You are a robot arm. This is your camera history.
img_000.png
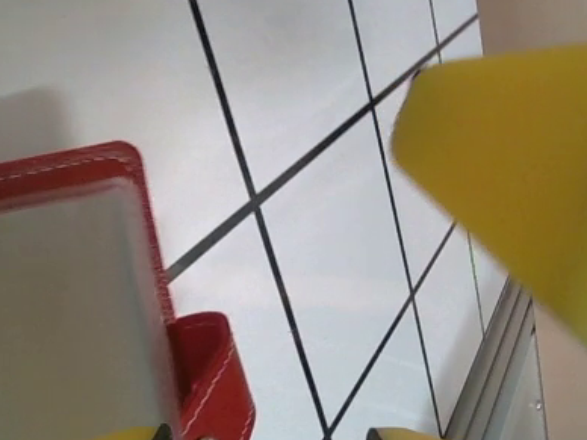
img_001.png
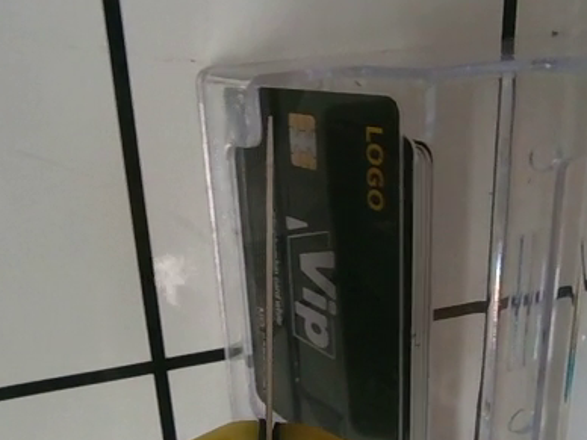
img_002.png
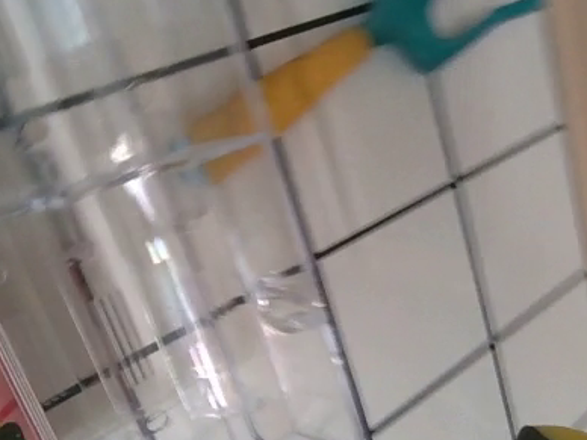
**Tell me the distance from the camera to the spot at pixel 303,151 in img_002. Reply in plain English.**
Relative to the camera, the spot at pixel 303,151 in img_002 sits at a depth of 0.271 meters.

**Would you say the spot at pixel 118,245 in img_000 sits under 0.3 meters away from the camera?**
yes

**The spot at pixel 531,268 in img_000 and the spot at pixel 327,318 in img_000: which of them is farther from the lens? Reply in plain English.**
Measured from the camera, the farther of the spot at pixel 531,268 in img_000 and the spot at pixel 327,318 in img_000 is the spot at pixel 327,318 in img_000.

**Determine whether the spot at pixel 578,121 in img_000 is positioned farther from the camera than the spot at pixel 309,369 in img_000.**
no

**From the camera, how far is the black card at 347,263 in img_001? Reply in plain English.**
As far as I can tell, the black card at 347,263 in img_001 is 0.112 meters from the camera.

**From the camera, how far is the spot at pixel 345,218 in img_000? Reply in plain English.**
The spot at pixel 345,218 in img_000 lies at roughly 0.246 meters from the camera.

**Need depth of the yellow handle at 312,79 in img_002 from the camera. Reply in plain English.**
The estimated depth of the yellow handle at 312,79 in img_002 from the camera is 0.250 meters.

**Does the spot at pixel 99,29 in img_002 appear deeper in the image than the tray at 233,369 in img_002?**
no

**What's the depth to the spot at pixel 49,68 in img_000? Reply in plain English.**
The camera is separated from the spot at pixel 49,68 in img_000 by 0.128 meters.

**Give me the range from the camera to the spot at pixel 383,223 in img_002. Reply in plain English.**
Measured from the camera, the spot at pixel 383,223 in img_002 is 0.301 meters away.

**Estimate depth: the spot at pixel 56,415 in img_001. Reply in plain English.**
The distance from the camera to the spot at pixel 56,415 in img_001 is 0.154 meters.

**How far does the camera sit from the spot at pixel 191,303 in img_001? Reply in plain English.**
Seen from the camera, the spot at pixel 191,303 in img_001 lies at a depth of 0.156 meters.

